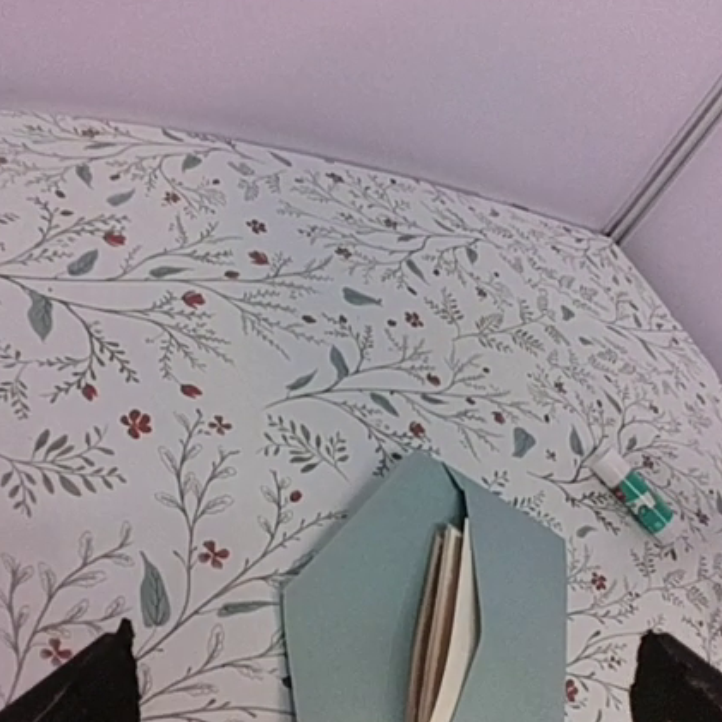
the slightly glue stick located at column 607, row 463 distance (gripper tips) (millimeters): 367
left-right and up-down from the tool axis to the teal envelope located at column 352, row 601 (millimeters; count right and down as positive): [-16, 128]
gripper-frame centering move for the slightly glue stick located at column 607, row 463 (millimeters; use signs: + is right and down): [168, 152]
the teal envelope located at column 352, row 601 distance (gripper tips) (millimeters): 188
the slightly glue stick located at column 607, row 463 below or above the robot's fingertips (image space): above
